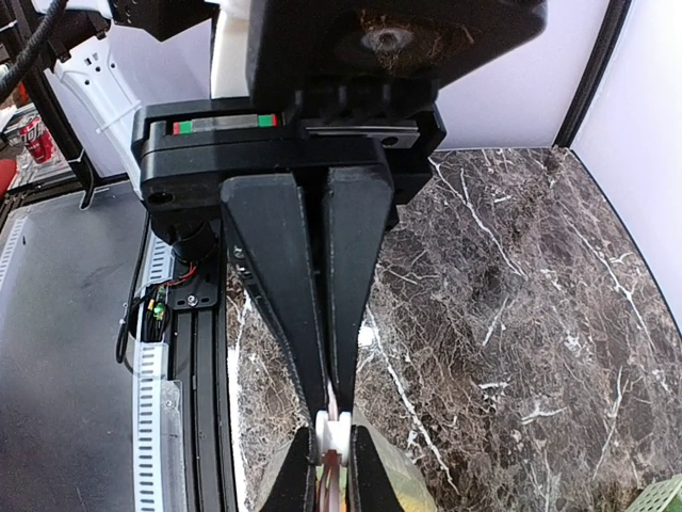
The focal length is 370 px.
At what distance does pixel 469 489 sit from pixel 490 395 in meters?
0.116

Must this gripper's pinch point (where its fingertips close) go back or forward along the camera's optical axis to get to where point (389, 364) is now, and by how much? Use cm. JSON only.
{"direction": "forward", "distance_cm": 32.6}

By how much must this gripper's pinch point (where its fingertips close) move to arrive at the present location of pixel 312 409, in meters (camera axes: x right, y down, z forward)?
(-0.005, -0.009, 0.003)

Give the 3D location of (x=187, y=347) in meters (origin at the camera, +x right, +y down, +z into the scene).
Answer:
(-0.183, 0.115, 0.431)

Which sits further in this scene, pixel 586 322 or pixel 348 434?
pixel 586 322

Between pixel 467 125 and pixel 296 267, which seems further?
pixel 467 125

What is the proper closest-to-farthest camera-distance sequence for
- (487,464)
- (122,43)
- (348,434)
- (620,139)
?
(348,434) < (487,464) < (122,43) < (620,139)

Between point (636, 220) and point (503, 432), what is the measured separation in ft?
1.630

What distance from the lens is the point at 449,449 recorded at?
1.175 feet

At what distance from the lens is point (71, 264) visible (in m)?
0.505

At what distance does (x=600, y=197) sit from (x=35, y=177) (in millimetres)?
1206

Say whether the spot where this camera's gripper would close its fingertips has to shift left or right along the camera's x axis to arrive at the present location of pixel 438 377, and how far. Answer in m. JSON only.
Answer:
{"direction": "right", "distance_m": 0.128}

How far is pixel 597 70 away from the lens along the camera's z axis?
0.525 metres

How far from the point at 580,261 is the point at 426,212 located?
270 millimetres

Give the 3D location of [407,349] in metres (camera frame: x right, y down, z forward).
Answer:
(0.093, 0.113, 0.430)

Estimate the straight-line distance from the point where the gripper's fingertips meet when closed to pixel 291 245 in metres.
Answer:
0.056

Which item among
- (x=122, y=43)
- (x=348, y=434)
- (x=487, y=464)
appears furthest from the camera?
(x=122, y=43)

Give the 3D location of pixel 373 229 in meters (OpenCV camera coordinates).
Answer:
(0.012, -0.007, 0.099)

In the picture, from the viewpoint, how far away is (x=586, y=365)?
0.400 metres

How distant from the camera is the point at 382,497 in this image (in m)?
0.060

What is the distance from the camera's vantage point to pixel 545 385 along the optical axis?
15.41 inches

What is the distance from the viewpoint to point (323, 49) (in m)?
0.044

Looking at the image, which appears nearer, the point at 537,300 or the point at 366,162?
the point at 366,162

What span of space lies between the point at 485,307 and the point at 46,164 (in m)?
0.927

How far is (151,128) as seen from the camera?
90mm

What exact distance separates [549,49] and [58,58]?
2.448ft

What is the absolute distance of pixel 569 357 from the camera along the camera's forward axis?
16.10 inches
